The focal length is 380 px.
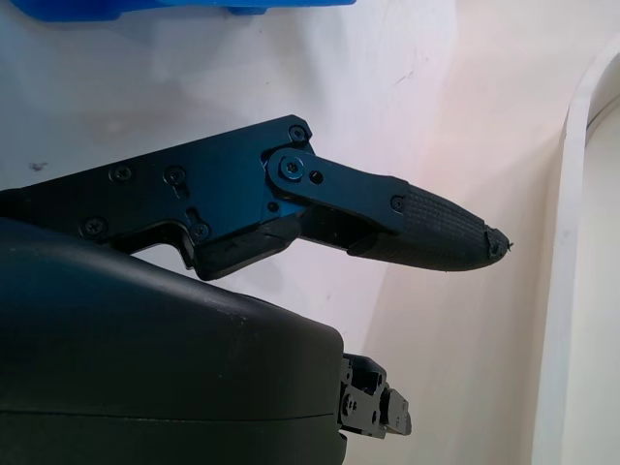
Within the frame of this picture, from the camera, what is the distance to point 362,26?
407 mm

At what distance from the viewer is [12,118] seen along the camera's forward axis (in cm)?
14.5

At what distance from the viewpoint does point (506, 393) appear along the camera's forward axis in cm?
76.6

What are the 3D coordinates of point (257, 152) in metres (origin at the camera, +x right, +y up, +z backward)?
(-0.014, 0.019, -0.087)

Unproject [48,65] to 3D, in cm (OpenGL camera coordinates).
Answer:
(-10.9, 6.8, -15.3)

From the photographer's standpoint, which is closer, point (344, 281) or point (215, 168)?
point (215, 168)

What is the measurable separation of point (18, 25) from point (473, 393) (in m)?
0.878

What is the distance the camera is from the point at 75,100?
0.163m

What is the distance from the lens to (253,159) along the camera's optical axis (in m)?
0.087

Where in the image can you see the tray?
[73, 8]

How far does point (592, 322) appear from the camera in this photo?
72.4 cm

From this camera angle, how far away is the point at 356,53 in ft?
1.318

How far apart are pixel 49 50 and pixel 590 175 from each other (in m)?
1.000

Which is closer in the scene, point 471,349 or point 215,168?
point 215,168

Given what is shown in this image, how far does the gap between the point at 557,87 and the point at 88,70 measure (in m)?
1.078

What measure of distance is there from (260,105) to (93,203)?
0.716ft

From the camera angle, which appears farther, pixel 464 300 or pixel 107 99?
pixel 464 300

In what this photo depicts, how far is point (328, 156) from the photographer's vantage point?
1.247 feet
